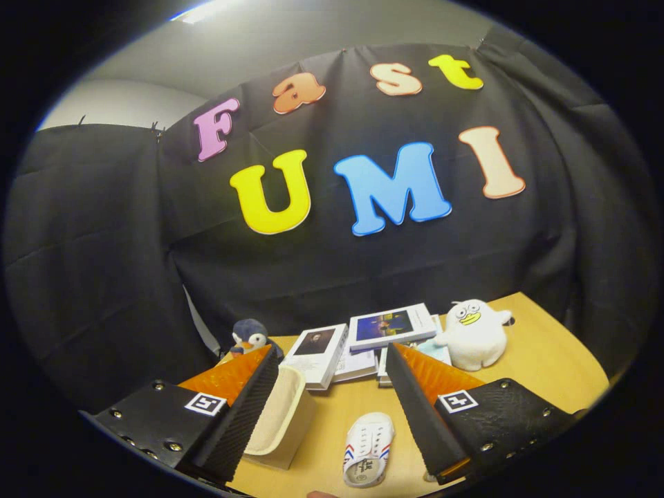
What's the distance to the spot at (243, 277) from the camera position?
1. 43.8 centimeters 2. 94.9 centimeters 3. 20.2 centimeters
2
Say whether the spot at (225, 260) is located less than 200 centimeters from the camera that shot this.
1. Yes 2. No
1
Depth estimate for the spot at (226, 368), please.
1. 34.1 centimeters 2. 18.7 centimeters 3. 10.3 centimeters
3
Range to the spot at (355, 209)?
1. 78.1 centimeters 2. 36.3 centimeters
1
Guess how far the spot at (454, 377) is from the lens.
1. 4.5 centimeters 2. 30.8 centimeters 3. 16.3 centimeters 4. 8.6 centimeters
4
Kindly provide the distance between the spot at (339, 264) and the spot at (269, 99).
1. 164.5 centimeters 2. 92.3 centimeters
2
